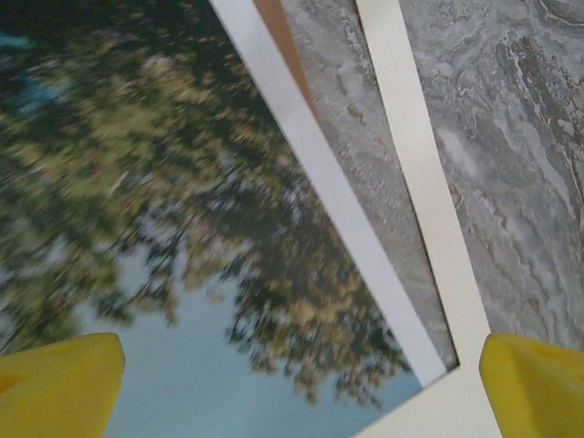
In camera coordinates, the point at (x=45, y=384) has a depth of 2.6 inches.
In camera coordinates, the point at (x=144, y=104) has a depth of 5.0 inches.
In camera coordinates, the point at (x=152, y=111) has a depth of 5.0 inches.
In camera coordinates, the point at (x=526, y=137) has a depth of 8.2 inches.
